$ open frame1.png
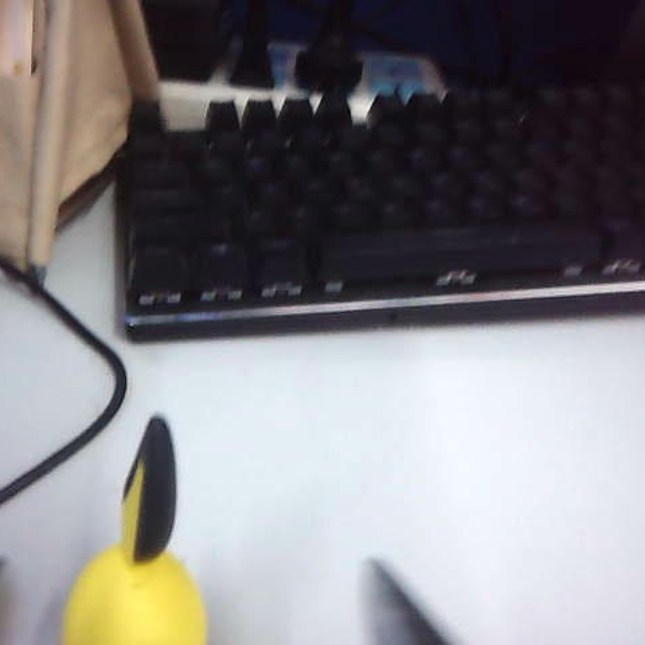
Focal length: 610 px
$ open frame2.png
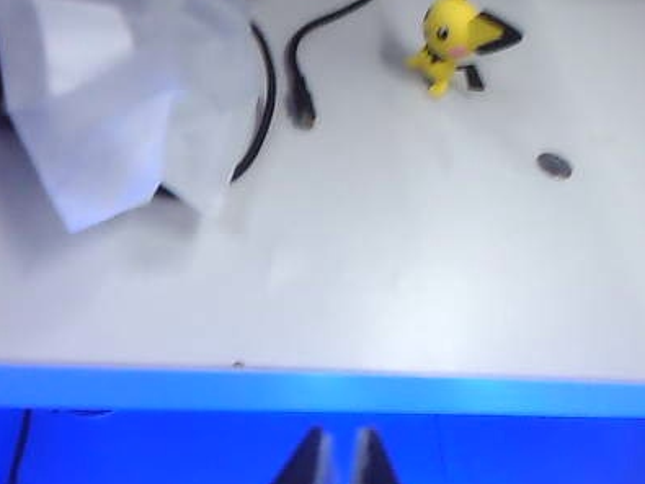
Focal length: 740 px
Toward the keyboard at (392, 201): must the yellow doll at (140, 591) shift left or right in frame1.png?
Right
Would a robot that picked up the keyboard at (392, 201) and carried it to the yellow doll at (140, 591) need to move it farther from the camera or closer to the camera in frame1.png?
Closer
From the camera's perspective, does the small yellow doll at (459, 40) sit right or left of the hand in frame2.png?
Right
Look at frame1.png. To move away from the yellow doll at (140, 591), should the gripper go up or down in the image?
Up
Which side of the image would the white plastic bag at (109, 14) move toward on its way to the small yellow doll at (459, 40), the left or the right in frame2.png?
Right
